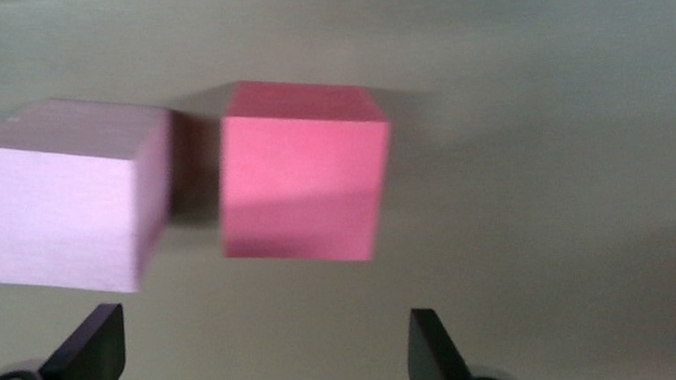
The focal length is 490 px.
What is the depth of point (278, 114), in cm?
18.0
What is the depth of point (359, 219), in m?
0.190
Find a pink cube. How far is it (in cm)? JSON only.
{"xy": [63, 196], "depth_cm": 17.9}
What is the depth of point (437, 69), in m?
0.231
